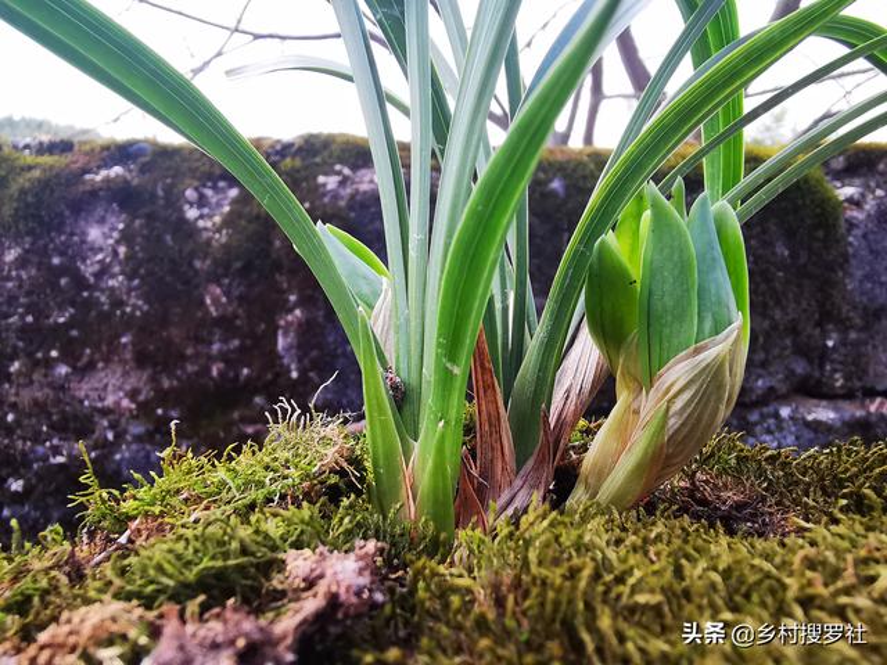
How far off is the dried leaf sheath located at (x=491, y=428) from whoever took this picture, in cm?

17.2cm

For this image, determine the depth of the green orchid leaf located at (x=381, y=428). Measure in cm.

15.8cm

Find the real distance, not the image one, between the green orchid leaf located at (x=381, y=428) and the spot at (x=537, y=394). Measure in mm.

48mm

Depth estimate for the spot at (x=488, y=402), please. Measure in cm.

17.1cm

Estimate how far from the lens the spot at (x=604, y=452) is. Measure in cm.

17.3cm

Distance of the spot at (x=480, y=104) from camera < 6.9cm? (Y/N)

N

